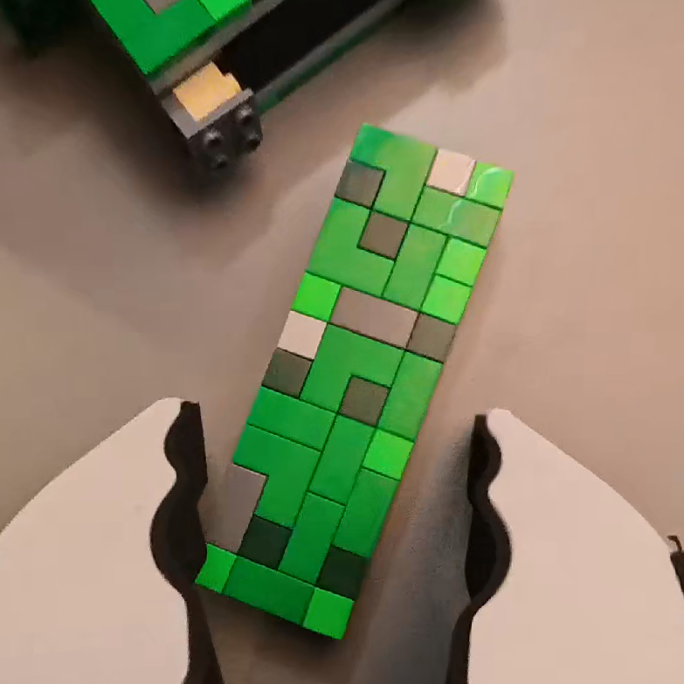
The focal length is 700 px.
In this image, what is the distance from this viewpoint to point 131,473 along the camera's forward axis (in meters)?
0.10

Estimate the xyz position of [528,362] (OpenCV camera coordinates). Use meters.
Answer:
(0.040, 0.006, 0.152)

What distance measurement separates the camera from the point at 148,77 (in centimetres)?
13.9

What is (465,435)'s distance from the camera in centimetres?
14.9

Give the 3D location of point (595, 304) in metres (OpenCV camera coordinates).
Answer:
(0.054, -0.006, 0.154)

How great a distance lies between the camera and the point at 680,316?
0.498 feet

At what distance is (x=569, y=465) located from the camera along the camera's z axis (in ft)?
0.35

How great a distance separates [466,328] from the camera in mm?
155

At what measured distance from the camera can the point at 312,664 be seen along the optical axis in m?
0.14

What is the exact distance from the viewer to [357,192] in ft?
0.48

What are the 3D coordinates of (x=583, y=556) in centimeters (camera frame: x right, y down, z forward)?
(3.1, 2.8, 8.7)

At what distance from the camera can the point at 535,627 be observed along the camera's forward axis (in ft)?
0.25
